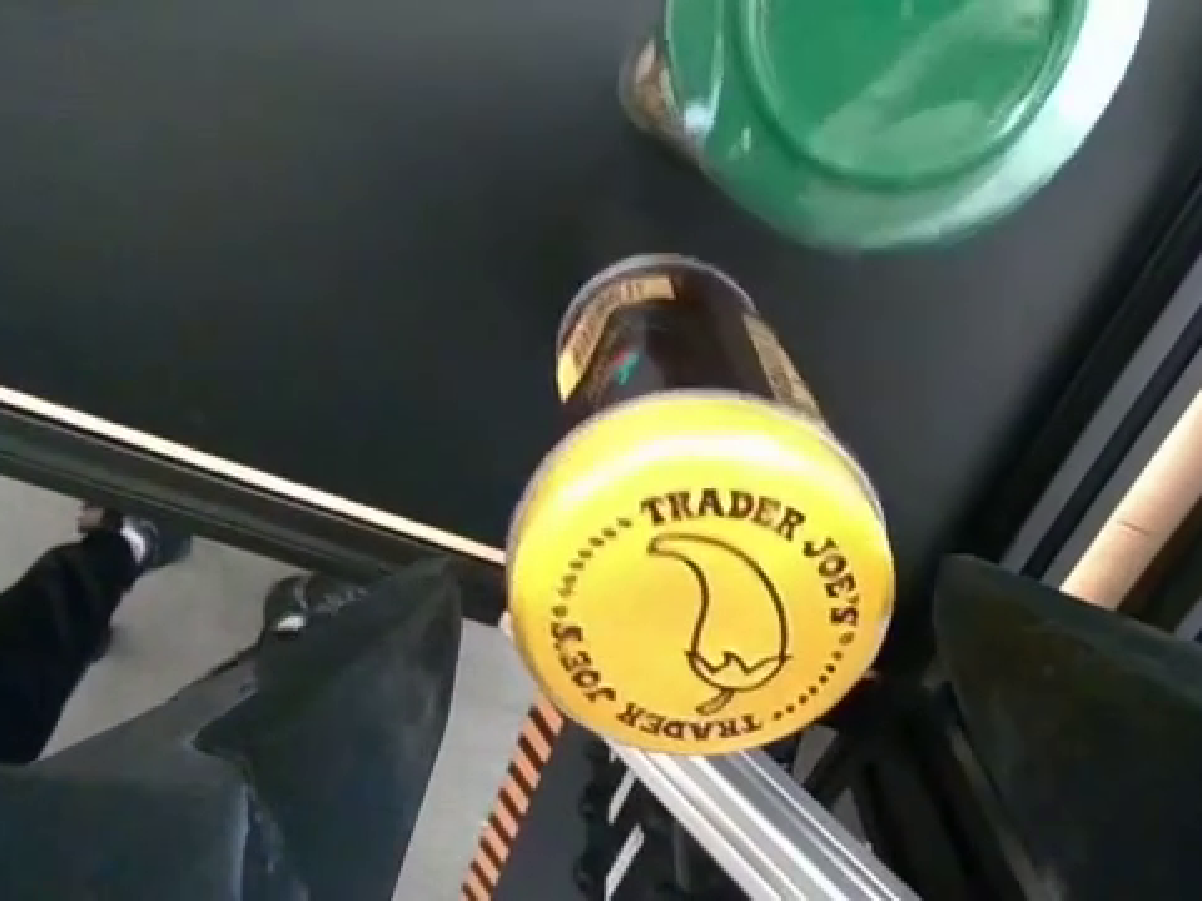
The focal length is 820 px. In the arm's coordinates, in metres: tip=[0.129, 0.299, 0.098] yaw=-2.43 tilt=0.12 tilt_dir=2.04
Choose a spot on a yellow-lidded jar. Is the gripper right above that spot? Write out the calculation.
Yellow-lidded jar: pixel (699, 551)
Where the gripper would land: (707, 593)
Error right in the picture ≈ -0.003 m
Error up in the picture ≈ 0.021 m
Picture right, in the arm's axes = (cos(yaw), sin(yaw)) = (cos(-2.43), sin(-2.43)) = (-0.757, -0.653)
Picture up, in the arm's axes = (-sin(yaw), cos(yaw)) = (0.653, -0.757)
Move = error right × picture right + error up × picture up = -0.003 × (-0.757, -0.653) + 0.021 × (0.653, -0.757) = (0.016, -0.014) m
Goal = tip + move = (0.129, 0.299) + (0.016, -0.014) = (0.145, 0.285) m
Distance to move = √(0.016² + (-0.014)²) = 0.021 m
Lined up (within 0.02 m)? 0.021 ≥ 0.02, so no
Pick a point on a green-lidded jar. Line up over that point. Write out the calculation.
Green-lidded jar: pixel (877, 116)
Where the gripper would land: (707, 593)
Error right in the picture ≈ 0.015 m
Error up in the picture ≈ 0.060 m
Picture right, in the arm's axes = (cos(yaw), sin(yaw)) = (cos(-2.43), sin(-2.43)) = (-0.757, -0.653)
Picture up, in the arm's axes = (-sin(yaw), cos(yaw)) = (0.653, -0.757)
Move = error right × picture right + error up × picture up = 0.015 × (-0.757, -0.653) + 0.060 × (0.653, -0.757) = (0.028, -0.055) m
Goal = tip + move = (0.129, 0.299) + (0.028, -0.055) = (0.157, 0.244) m
Distance to move = √(0.028² + (-0.055)²) = 0.062 m
Lined up before the move (within 0.02 m)? 0.062 ≥ 0.02, so no
